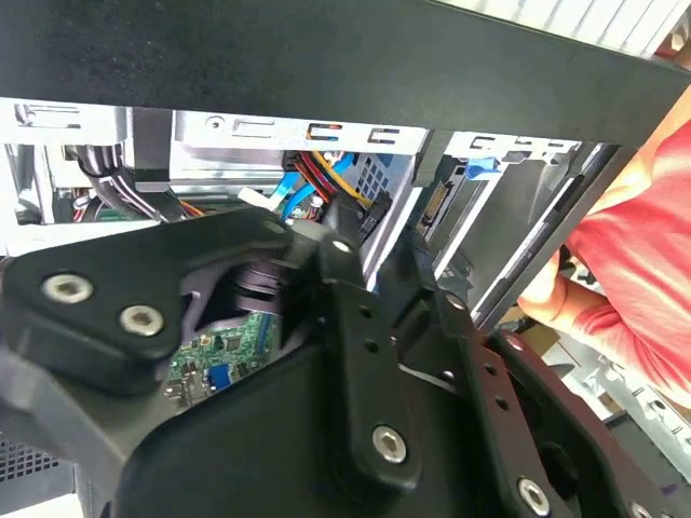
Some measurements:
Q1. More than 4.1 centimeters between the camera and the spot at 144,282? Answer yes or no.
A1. yes

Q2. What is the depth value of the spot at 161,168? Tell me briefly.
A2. 11.6 centimeters.

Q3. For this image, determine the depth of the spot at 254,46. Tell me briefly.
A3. Approximately 10.0 centimeters.

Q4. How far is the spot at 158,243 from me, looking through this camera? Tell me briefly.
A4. 8.7 centimeters.

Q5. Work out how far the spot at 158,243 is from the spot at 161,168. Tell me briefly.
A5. Close to 3.7 centimeters.

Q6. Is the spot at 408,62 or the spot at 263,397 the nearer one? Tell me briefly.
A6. Looks like the spot at 263,397.

